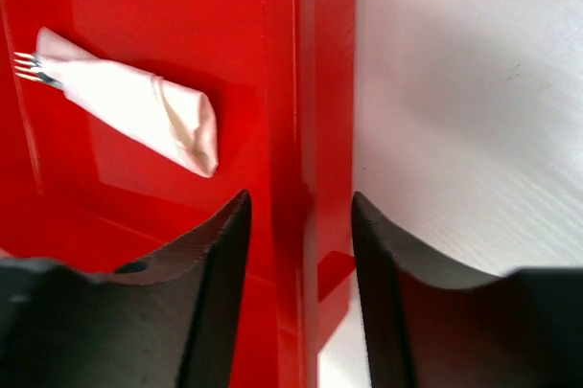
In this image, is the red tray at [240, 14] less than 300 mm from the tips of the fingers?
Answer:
Yes
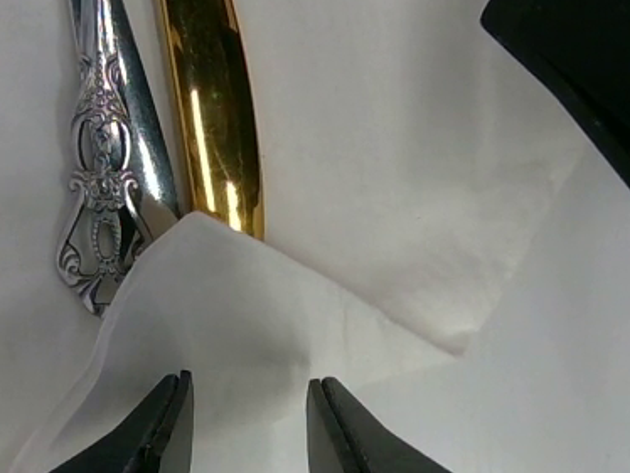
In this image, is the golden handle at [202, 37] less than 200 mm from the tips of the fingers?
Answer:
Yes
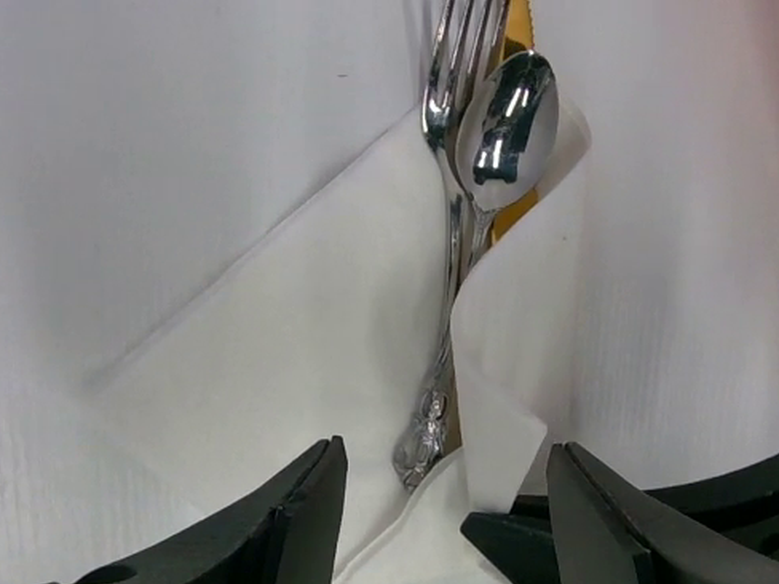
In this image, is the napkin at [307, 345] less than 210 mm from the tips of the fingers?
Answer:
Yes
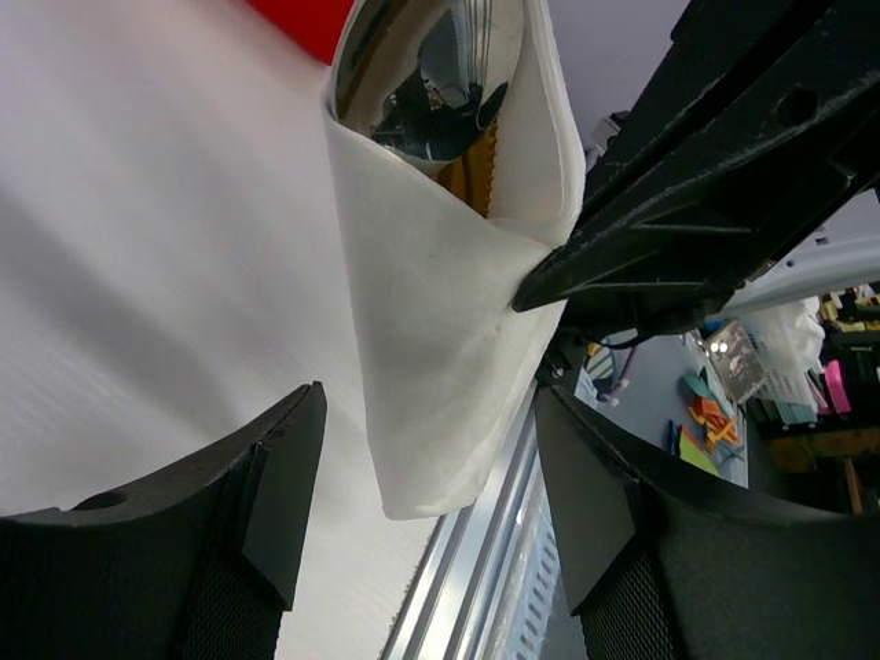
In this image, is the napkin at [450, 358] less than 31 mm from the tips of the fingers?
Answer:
Yes
